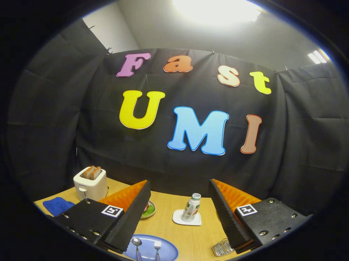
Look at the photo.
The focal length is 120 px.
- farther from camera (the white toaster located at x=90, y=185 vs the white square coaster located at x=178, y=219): the white square coaster
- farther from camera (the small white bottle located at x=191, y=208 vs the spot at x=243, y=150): the spot at x=243, y=150
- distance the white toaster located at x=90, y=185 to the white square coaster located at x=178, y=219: 423 millimeters
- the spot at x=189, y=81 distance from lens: 726 millimeters
